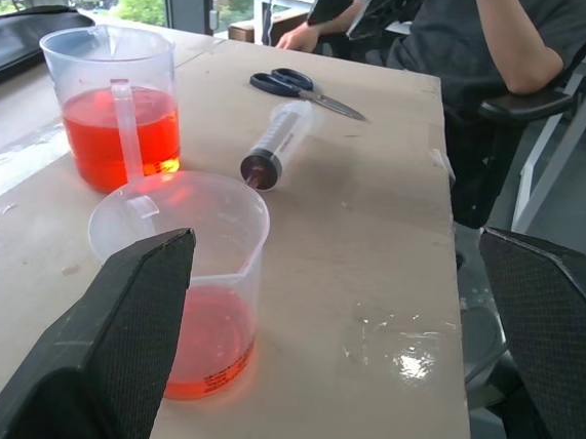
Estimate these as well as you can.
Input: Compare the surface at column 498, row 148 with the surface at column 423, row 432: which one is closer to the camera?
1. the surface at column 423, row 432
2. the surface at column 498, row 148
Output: 1
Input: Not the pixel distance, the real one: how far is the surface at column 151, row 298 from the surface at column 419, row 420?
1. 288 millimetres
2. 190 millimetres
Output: 2
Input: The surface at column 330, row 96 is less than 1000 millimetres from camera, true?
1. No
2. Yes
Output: 2
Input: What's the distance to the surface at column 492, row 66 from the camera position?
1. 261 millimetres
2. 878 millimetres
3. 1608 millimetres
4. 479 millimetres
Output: 2
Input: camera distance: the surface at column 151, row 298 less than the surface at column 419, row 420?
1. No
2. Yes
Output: 2
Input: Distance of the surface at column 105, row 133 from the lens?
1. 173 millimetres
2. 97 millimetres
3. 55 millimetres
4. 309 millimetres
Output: 4
